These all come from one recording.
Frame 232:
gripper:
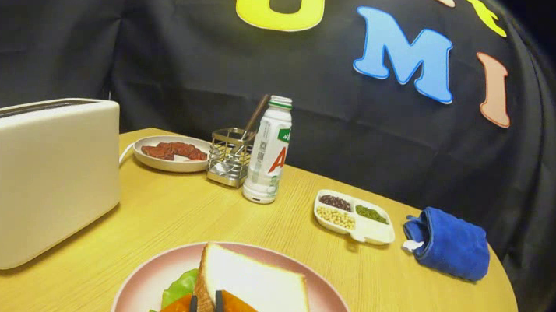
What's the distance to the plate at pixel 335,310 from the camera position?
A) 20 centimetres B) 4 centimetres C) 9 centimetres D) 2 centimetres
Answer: A)
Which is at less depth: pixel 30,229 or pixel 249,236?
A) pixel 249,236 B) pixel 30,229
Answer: B)
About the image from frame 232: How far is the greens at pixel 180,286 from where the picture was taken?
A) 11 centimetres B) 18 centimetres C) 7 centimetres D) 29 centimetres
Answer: B)
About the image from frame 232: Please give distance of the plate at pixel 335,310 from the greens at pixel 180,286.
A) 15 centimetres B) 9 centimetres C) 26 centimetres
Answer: A)
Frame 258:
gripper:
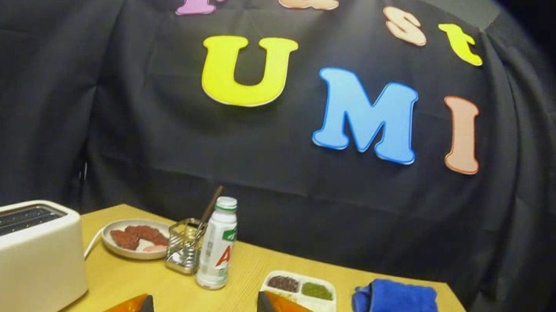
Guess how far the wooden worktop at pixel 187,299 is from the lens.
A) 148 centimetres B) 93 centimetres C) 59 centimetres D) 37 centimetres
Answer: D)
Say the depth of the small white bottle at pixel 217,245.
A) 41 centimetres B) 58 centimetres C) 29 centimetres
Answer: A)
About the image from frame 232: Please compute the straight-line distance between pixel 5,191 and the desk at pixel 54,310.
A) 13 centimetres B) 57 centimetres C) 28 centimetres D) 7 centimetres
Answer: A)
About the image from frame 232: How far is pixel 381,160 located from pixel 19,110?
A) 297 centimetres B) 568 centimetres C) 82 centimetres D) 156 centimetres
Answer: C)
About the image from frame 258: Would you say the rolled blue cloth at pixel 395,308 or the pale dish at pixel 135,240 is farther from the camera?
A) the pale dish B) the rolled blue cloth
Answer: A)
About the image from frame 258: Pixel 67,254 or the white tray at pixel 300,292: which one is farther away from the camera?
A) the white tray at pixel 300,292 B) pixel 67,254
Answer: A)
